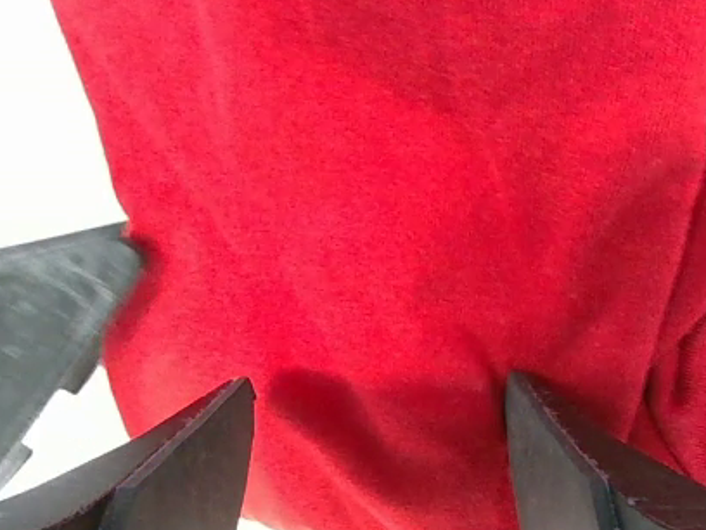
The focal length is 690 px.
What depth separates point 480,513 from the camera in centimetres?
14.3

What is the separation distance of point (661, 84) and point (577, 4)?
19 mm

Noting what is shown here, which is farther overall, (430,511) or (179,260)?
(179,260)

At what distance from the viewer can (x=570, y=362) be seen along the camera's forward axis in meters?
0.129

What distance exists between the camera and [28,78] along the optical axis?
28.5 cm

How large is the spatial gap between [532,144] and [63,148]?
0.726ft

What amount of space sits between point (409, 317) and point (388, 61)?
49 mm

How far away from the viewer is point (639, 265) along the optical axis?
4.73 inches

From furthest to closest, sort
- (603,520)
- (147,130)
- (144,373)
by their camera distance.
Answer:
(144,373) → (147,130) → (603,520)

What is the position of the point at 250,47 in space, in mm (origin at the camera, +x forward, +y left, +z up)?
(133, 19, 41)

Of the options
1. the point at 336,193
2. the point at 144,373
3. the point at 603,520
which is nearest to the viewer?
the point at 603,520

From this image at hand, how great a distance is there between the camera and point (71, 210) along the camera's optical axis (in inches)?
11.45

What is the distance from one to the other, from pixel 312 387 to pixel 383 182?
0.052 metres

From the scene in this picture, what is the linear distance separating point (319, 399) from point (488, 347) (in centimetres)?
4.3

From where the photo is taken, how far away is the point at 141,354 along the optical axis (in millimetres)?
184

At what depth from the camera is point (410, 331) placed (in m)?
0.138

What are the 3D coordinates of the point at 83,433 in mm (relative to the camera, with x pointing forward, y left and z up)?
(340, 132, -83)

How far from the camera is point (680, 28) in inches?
4.17

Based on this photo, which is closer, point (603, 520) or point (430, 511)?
point (603, 520)

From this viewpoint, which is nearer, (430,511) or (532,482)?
(532,482)

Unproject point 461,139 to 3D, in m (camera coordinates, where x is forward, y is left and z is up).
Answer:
(0.125, -0.020, 0.023)

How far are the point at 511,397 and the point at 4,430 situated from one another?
0.403 feet

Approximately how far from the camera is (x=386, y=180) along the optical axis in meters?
0.132
